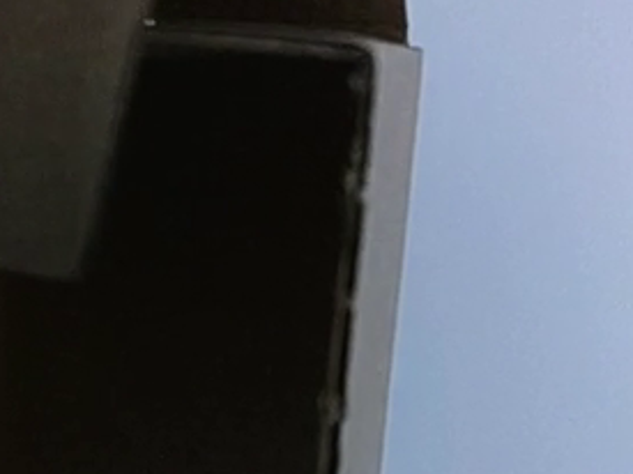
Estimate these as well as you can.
Query: From the camera's point of view, is the surface at [136, 394] more than 19 centimetres away? Answer yes or no.
Result: no
Query: Could you estimate how far the surface at [482, 58] is from the camera, in cm? Answer in a sentence.
Result: The range from the camera to the surface at [482, 58] is 46.9 centimetres.
Query: how far away is the surface at [618, 353] from the camera in this shot
(Unit: cm) Answer in a sentence.
Result: The estimated depth of the surface at [618, 353] from the camera is 45.0 centimetres.
Query: From the camera, how far is the surface at [461, 150], in cm? Answer in a sentence.
Result: The range from the camera to the surface at [461, 150] is 47.3 centimetres.
Query: What's the z-distance of the surface at [542, 194] from the camera, in cm? Answer in a sentence.
Result: Looking through the camera, the surface at [542, 194] is about 46.1 centimetres away.
Query: What distance separates the surface at [535, 159] from the camera, in cm? Answer in a sentence.
Result: Measured from the camera, the surface at [535, 159] is 46.2 centimetres away.
